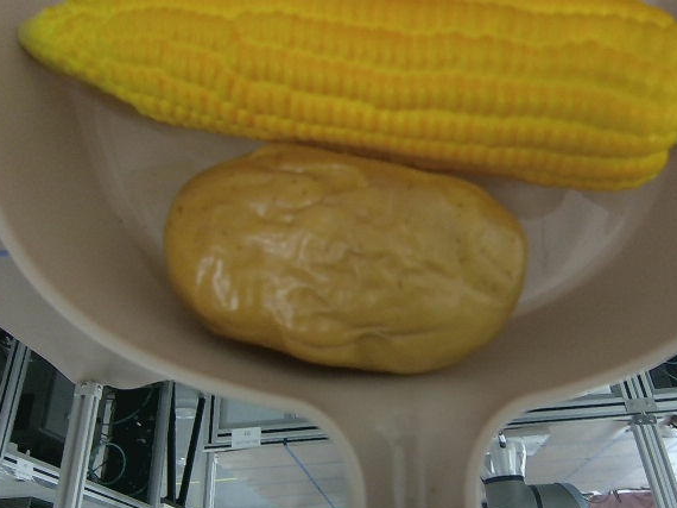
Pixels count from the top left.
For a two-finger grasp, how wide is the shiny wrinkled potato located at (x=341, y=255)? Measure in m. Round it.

It's about 0.05 m across.

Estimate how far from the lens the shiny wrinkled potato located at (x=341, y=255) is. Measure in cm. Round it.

Somewhere near 11 cm.

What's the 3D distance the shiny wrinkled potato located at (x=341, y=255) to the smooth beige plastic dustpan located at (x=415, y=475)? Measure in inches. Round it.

Straight line: 2 in.

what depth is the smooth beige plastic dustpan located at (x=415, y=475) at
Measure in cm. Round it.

Somewhere near 10 cm.

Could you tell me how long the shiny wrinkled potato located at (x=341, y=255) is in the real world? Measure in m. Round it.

I'd say 0.08 m.

